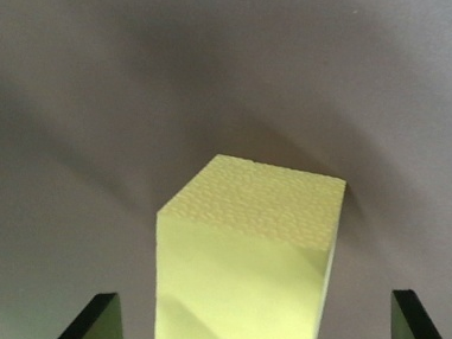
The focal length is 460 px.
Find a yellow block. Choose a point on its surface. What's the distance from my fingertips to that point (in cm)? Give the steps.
Where the fingertips would meet: at (257, 296), depth: about 16.4 cm
Yellow block: at (246, 237), depth: about 14.9 cm
Forward = object depth - fingertip depth = 14.9 - 16.4 = -1.5 cm
Right of the fingertips: about -0.3 cm
Down from the fingertips: about -2.5 cm
Total distance = sqrt(forward^2 + right^2 + down^2) = sqrt((-1.5)^2 + (-0.3)^2 + (-2.5)^2) = 2.9 cm
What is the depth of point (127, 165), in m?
0.22
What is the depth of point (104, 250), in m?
0.23
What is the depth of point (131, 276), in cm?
23.6
